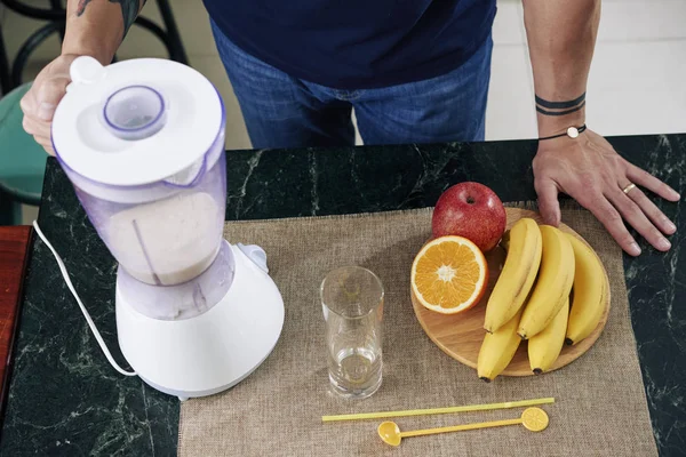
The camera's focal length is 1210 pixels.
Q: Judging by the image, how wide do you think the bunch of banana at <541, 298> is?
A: About 4.1 inches.
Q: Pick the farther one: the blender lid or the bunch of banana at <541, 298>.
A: The bunch of banana.
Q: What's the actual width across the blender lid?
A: About 5.4 inches.
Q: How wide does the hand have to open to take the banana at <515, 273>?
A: About 1.2 inches.
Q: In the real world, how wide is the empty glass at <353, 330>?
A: About 2.0 inches.
